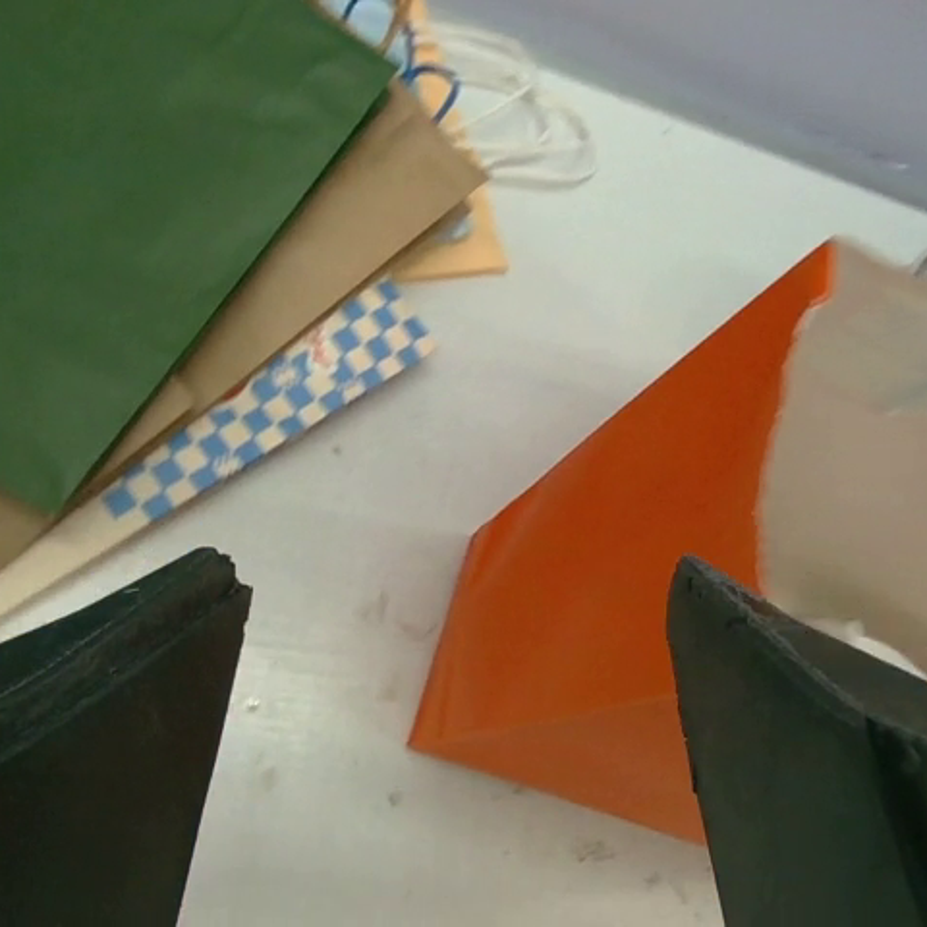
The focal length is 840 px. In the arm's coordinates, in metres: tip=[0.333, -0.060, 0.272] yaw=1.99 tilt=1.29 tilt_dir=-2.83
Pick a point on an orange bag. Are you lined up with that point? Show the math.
Orange bag: pixel (545, 709)
Spot straight below the gripper: (275, 710)
Error right in the image ≈ 0.063 m
Error up in the image ≈ -0.012 m
Image right, in the arm's axes = (cos(yaw), sin(yaw)) = (cos(1.99), sin(1.99)) = (-0.407, 0.913)
Image up, in the arm's axes = (-sin(yaw), cos(yaw)) = (-0.913, -0.407)
Move = error right × image right + error up × image up = 0.063 × (-0.407, 0.913) + (-0.012) × (-0.913, -0.407) = (-0.015, 0.062) m
New position = tip + move = (0.333, -0.060) + (-0.015, 0.062) = (0.318, 0.002) m
Length of the move = √((-0.015)² + 0.062²) = 0.064 m
Lined up (within 0.02 m)? 0.064 ≥ 0.02, so no
